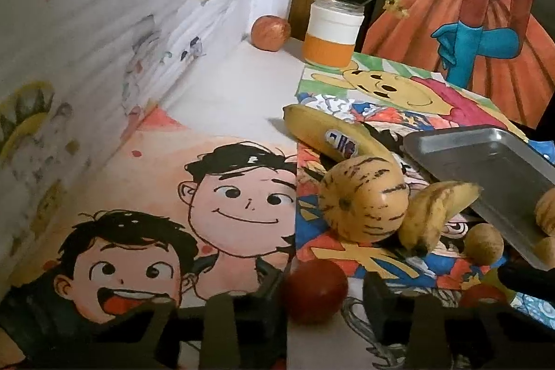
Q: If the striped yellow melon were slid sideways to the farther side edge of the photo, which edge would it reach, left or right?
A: left
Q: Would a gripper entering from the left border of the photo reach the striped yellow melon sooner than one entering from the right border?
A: no
